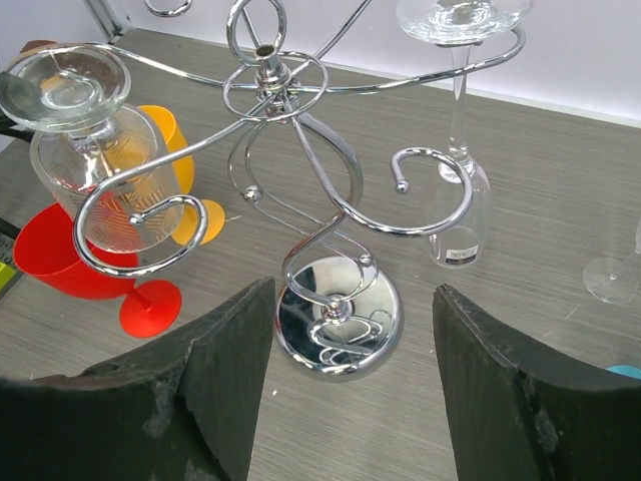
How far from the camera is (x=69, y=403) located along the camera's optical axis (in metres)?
0.048

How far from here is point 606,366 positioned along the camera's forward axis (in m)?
0.427

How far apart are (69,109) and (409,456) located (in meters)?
0.395

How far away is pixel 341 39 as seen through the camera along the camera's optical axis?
2.358 feet

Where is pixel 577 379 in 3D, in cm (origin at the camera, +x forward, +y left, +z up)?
(6.4, -4.0, -2.2)

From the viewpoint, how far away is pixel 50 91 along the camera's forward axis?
0.658 ft

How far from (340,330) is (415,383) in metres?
0.097

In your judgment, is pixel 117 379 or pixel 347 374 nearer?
pixel 117 379

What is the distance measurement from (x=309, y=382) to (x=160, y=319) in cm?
19.7

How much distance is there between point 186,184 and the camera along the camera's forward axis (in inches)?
20.33

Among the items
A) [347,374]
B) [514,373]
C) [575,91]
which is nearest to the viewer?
[514,373]

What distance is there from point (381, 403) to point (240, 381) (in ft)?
1.213

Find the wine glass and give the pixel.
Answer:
[107,195]

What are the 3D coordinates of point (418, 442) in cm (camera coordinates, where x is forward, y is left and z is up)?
(41.9, -9.7, -20.0)

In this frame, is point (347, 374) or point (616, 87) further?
point (616, 87)

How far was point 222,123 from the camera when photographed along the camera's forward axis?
701 mm

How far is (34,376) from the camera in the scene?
51.7 cm

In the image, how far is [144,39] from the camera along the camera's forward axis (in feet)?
2.802
